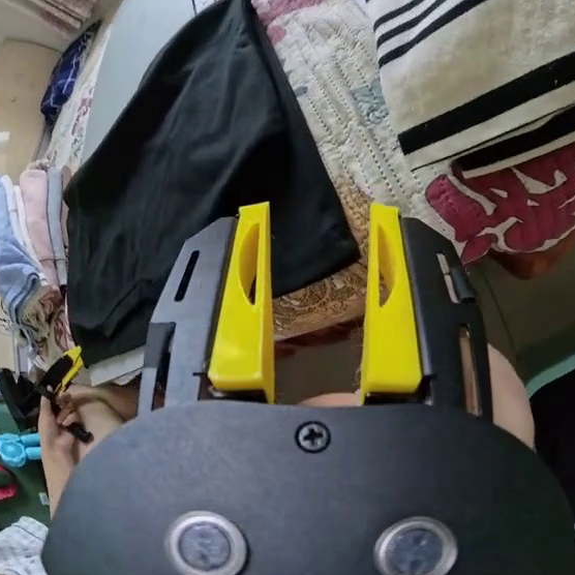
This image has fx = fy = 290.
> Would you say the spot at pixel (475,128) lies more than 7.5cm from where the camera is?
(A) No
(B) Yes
(B)
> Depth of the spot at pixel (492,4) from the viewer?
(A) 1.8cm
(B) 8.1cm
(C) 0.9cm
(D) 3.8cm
(B)
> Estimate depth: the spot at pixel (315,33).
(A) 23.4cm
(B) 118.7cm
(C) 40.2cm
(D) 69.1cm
(A)
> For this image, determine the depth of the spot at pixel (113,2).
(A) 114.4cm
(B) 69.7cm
(A)
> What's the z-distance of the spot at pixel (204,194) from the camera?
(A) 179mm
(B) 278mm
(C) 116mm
(B)
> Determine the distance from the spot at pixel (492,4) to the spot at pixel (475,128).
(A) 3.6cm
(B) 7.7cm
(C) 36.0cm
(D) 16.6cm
(B)
